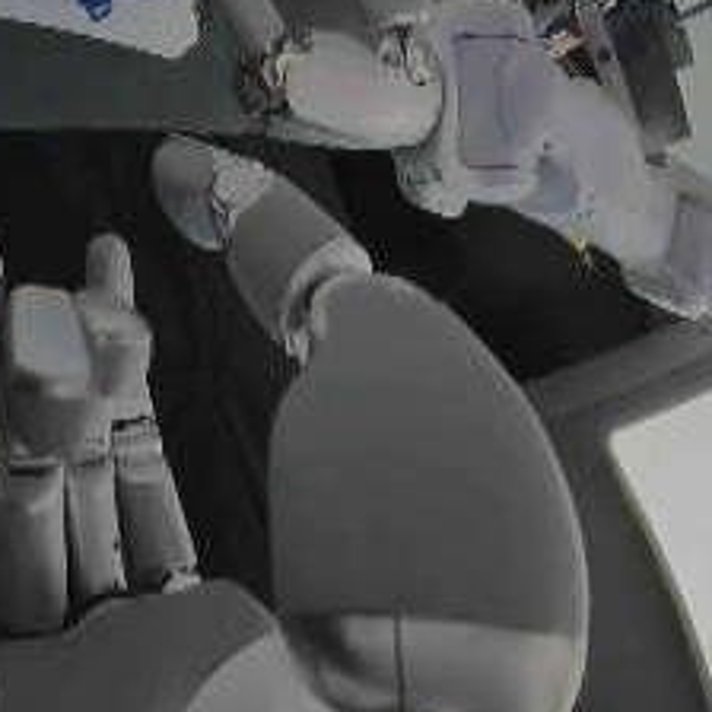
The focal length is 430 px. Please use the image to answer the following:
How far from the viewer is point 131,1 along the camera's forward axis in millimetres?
228

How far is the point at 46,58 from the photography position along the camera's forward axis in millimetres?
221

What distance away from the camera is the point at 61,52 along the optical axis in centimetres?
22.7

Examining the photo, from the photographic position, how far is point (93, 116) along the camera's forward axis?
1.145 feet

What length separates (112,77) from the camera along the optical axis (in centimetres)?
31.2

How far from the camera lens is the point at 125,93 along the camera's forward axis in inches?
14.03

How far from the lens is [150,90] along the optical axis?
38.8 centimetres
